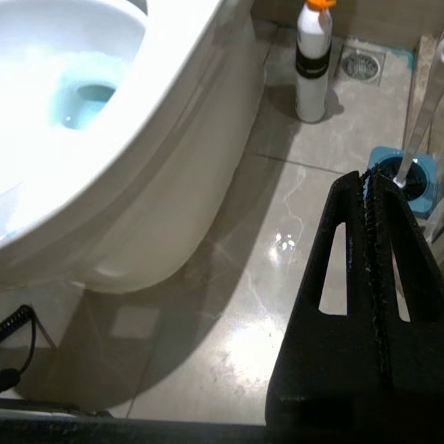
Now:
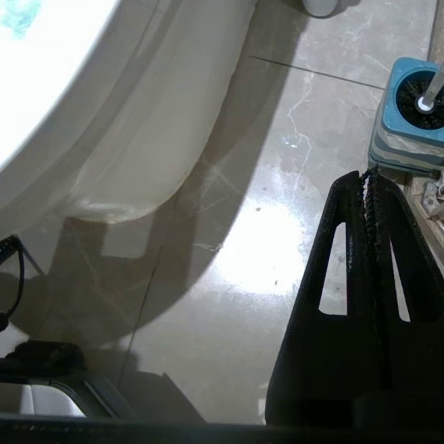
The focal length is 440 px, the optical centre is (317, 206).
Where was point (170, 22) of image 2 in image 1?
[197, 113]
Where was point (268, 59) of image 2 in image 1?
[267, 156]
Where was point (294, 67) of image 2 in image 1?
[289, 161]
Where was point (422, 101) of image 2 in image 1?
[396, 180]
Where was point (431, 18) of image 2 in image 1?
[403, 124]
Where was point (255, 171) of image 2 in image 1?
[253, 248]
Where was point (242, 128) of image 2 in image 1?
[243, 211]
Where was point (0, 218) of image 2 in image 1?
[58, 248]
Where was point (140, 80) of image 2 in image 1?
[171, 154]
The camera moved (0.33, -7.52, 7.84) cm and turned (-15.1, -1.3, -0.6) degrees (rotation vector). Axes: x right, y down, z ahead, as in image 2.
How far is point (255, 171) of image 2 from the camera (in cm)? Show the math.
Match in image 1: (253, 248)
Lens distortion: small
With the camera's turn undone = (253, 248) rotated by (15.1, 1.3, 0.6) degrees = (263, 131)
Disparity in y = 131 - 171 = -40 px
Pixels from centre = 131 - 206 = -75 px
Depth = (focal length × move down - pixels from centre × move ahead) / disparity = (440 × (-7.52) - (-75) × 7.84) / (-40) = (-3308.8 - (-588)) / (-40) = -2720.8 / (-40) = 68.0 cm
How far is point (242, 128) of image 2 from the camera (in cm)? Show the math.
Match in image 1: (243, 211)
Lens distortion: small
With the camera's turn undone = (243, 211) rotated by (15.1, 1.3, 0.6) degrees = (252, 92)
Disparity in y = 92 - 128 = -36 px
Pixels from centre = 92 - 206 = -114 px
Depth = (focal length × move down - pixels from centre × move ahead) / disparity = (440 × (-7.52) - (-114) × 7.84) / (-36) = (-3308.8 - (-893.76)) / (-36) = -2415.04 / (-36) = 67.1 cm
